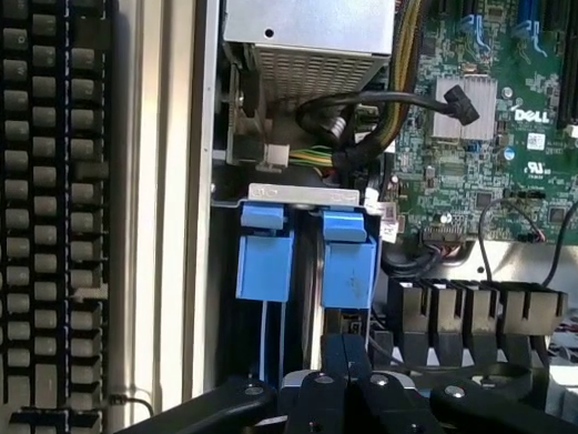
I'm checking: the keyboard @ (31, 232) further than 0.14 metres from the camera? True or false?
True.
Depth-wise, how much farther is the spot at pixel (513, 218) than the spot at pixel (398, 308)? No need to be exact. Answer in a sentence.
Compared with the spot at pixel (398, 308), the spot at pixel (513, 218) is farther from the lens by 0.07 metres.
the camera and the spot at pixel (534, 313) more than 0.1 metres apart? True or false?
True.
